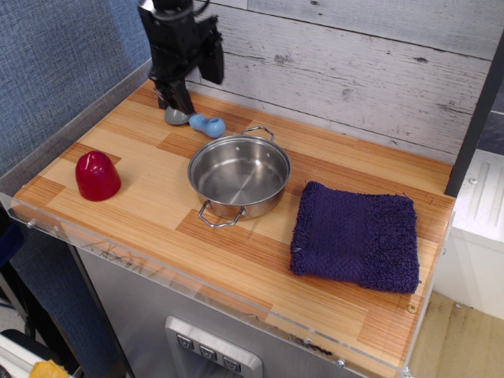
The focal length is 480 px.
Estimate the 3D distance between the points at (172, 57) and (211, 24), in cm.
5.8
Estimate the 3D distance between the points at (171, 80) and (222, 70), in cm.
7.5
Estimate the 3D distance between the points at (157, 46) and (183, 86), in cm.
4.7
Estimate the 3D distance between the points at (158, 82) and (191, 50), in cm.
4.6
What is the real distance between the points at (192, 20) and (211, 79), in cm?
9.1
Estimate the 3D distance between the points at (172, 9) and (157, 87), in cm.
7.4
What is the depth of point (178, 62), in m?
0.46
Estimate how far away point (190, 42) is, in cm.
46.0
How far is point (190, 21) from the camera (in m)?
0.45
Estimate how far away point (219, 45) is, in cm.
49.5
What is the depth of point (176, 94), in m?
0.47
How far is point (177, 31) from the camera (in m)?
0.44
